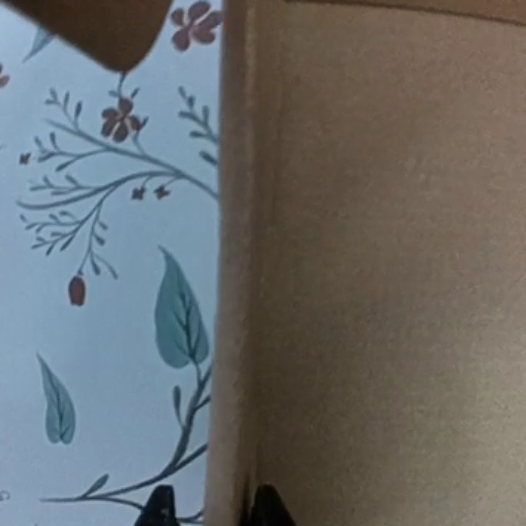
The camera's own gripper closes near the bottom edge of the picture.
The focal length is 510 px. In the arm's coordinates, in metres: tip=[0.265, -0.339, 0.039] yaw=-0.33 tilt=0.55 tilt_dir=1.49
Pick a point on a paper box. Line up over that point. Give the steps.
Paper box: at (452, 374)
Going straight down, the gripper lands at: (215, 509)
Error right in the image: about 0.054 m
Error up in the image: about 0.025 m
Image right, in the arm's axes = (cos(yaw), sin(yaw)) = (cos(-0.33), sin(-0.33)) = (0.946, -0.324)
Image up, in the arm's axes = (-sin(yaw), cos(yaw)) = (0.324, 0.946)
Move = error right * image right + error up * image up = 0.054 * (0.946, -0.324) + 0.025 * (0.324, 0.946) = (0.059, 0.006) m
Target = tip + move = (0.265, -0.339) + (0.059, 0.006) = (0.324, -0.333) m
Length of the move = sqrt(0.059^2 + 0.006^2) = 0.059 m
Lined up before moving (within 0.02 m)? 0.059 >= 0.02, so no
